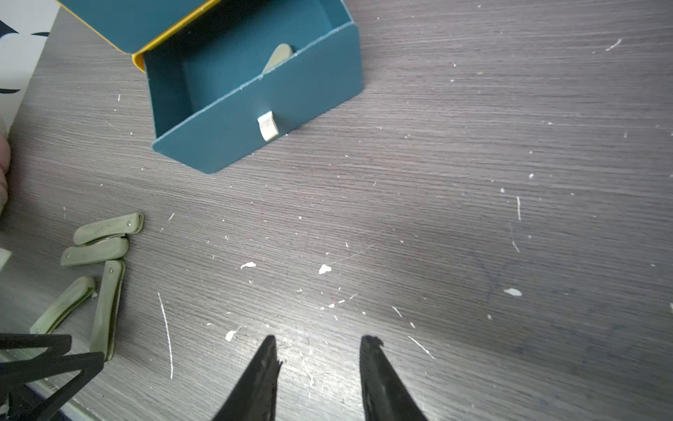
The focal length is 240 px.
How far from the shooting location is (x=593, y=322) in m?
0.15

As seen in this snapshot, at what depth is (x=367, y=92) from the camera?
225mm

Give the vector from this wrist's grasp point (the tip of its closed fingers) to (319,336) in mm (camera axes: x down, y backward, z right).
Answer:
(45, -99, -5)

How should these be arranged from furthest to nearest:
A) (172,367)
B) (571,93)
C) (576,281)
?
(172,367), (571,93), (576,281)

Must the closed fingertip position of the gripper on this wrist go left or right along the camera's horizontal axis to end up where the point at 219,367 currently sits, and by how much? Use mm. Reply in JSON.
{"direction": "left", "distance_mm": 96}

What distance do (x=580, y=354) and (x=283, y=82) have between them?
265 millimetres

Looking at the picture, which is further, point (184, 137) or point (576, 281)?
point (184, 137)

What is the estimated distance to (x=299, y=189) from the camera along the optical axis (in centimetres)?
22.6

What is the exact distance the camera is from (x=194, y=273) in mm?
241

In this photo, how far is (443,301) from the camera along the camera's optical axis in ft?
0.57

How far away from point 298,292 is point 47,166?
1.454ft

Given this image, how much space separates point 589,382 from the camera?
144 millimetres

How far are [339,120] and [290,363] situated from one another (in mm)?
207

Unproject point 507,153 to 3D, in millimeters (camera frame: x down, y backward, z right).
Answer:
(-42, -181, 140)

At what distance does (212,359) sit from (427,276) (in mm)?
203

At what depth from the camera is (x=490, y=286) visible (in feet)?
0.55

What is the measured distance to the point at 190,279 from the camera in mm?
241

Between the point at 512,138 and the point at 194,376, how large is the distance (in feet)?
1.09

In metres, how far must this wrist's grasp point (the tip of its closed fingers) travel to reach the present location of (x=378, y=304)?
0.10

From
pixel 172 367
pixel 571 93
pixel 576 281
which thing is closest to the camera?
pixel 576 281

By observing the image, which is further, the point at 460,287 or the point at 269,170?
the point at 269,170

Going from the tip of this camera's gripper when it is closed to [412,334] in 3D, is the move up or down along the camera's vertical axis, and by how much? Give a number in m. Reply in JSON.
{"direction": "down", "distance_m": 0.034}

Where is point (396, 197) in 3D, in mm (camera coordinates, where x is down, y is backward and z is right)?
(-12, -198, 61)

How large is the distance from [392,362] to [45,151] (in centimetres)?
55.6

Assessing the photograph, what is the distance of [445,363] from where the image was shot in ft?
0.55

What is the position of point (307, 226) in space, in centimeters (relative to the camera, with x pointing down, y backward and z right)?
(1.2, -21.6, -1.6)
